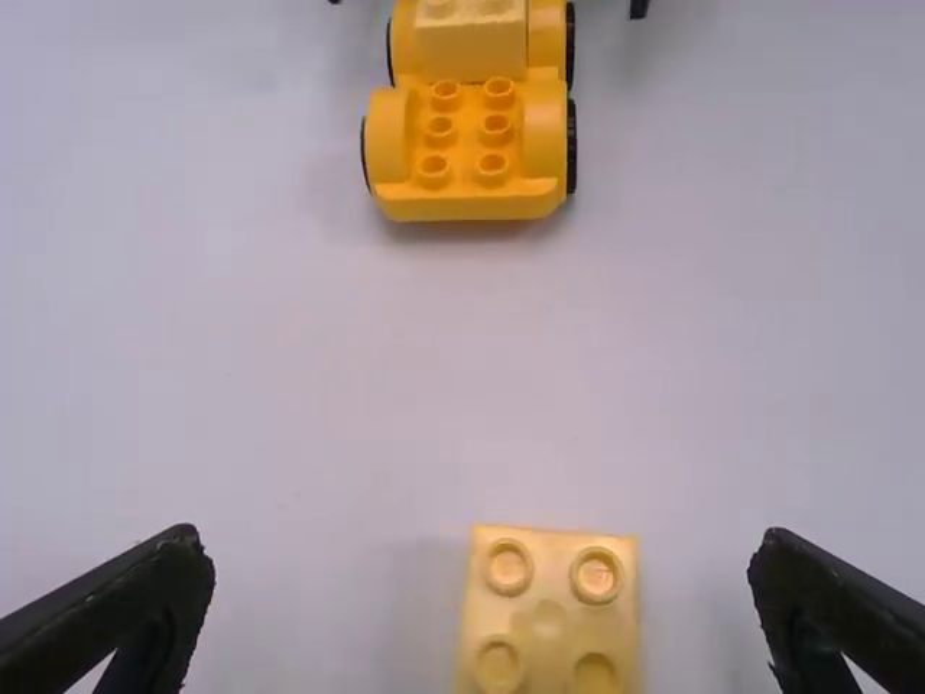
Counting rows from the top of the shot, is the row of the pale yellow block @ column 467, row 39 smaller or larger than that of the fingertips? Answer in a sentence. The row number is smaller for the pale yellow block @ column 467, row 39.
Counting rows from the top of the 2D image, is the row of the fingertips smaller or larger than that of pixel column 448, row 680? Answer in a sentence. The row number is smaller for the fingertips.
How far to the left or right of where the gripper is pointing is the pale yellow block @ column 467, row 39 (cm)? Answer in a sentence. Taken left-right from the claw, the pale yellow block @ column 467, row 39 is located 0.3 centimeters to the left.
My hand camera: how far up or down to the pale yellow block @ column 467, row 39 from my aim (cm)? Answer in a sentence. To line the gripper up with the pale yellow block @ column 467, row 39 in its own frame, it must move 8.3 centimeters up.
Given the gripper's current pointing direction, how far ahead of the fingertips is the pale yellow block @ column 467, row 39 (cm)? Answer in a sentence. The gripper's remaining advance to be level with the pale yellow block @ column 467, row 39 is 11.6 centimeters.
